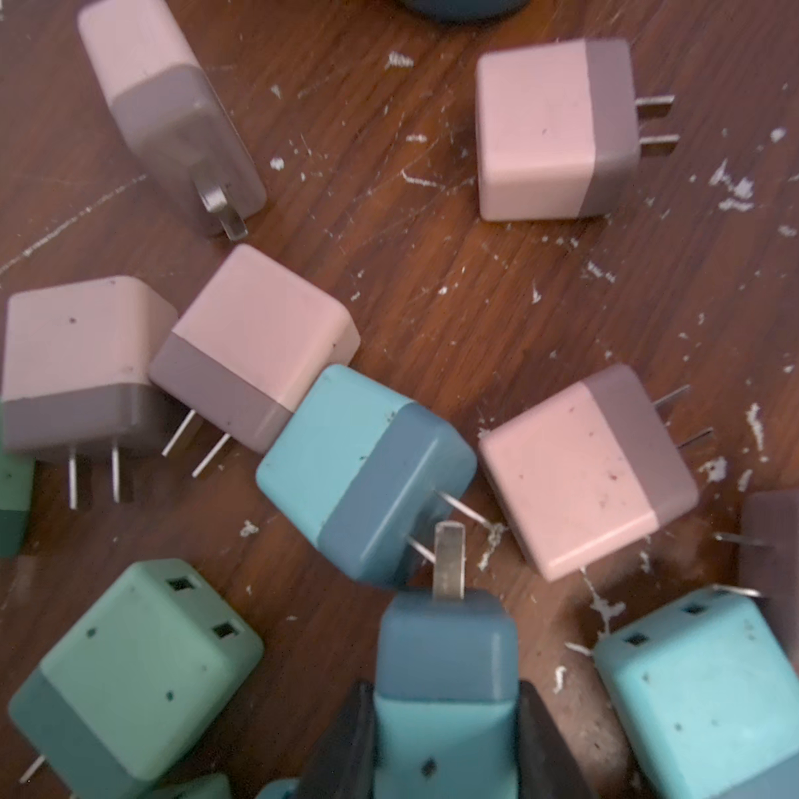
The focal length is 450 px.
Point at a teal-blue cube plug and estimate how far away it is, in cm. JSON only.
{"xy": [362, 461], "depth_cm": 11.6}
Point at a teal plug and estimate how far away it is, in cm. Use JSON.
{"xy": [126, 692], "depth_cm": 11.0}
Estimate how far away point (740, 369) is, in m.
0.143
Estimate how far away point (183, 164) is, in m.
0.125
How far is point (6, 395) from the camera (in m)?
0.121
